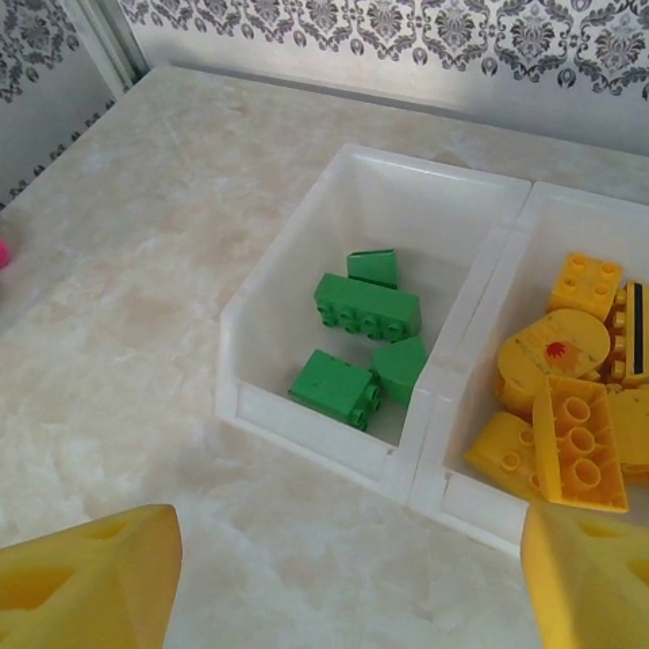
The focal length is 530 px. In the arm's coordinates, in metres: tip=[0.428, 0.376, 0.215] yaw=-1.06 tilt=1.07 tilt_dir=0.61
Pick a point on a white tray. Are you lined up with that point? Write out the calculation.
White tray: pixel (322, 440)
Going straight down, the gripper lands at: (425, 637)
Error right in the image ≈ -0.043 m
Error up in the image ≈ 0.087 m
Image right, in the arm's axes = (cos(yaw), sin(yaw)) = (cos(-1.06), sin(-1.06)) = (0.489, -0.872)
Image up, in the arm's axes = (-sin(yaw), cos(yaw)) = (0.872, 0.489)
Move = error right * image right + error up * image up = -0.043 * (0.489, -0.872) + 0.087 * (0.872, 0.489) = (0.055, 0.080) m
Goal = tip + move = (0.428, 0.376) + (0.055, 0.080) = (0.483, 0.456) m
Distance to move = sqrt(0.055^2 + 0.080^2) = 0.097 m
Lined up (within 0.02 m)? 0.097 >= 0.02, so no
